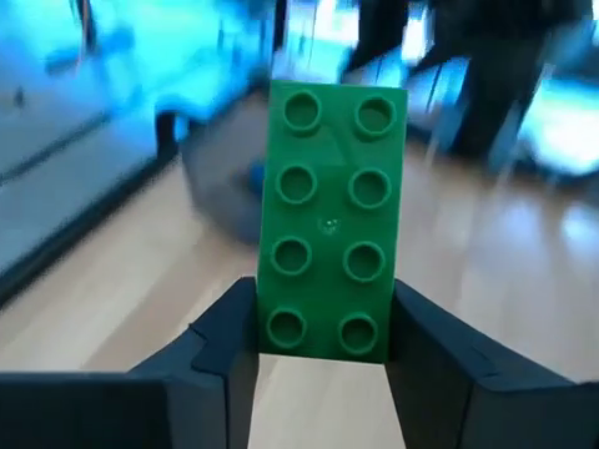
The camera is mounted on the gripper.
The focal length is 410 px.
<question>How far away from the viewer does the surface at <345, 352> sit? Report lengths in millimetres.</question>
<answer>About 92 millimetres from the camera.</answer>
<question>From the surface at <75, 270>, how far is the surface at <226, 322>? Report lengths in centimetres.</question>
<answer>Looks like 39.5 centimetres.</answer>
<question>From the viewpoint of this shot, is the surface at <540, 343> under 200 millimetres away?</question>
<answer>no</answer>
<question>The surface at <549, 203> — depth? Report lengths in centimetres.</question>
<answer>58.9 centimetres.</answer>
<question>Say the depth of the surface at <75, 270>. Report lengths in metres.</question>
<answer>Maybe 0.406 metres.</answer>
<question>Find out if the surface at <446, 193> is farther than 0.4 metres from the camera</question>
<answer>yes</answer>
